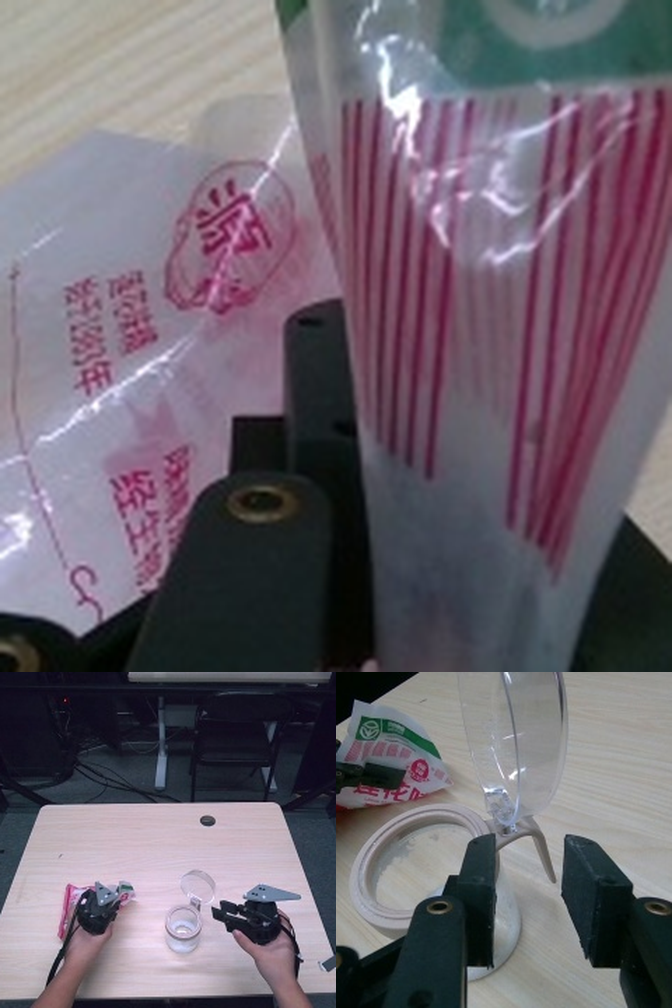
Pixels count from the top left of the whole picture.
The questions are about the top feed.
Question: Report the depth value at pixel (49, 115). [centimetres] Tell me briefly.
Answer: From the viewpoint of this photo, pixel (49, 115) is 18.0 centimetres away.

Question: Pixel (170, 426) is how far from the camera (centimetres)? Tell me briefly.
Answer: From where the picture was taken, pixel (170, 426) is about 12.4 centimetres away.

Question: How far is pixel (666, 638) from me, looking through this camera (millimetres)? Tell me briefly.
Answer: In camera coordinates, pixel (666, 638) has a depth of 60 millimetres.

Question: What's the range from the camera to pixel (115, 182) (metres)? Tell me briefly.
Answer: The z-distance from the camera to pixel (115, 182) is 0.169 metres.

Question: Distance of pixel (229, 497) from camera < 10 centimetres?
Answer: yes

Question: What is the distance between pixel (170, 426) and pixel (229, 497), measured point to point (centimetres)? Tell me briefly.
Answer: Taking depth into account, pixel (170, 426) and pixel (229, 497) are 4.9 centimetres apart.

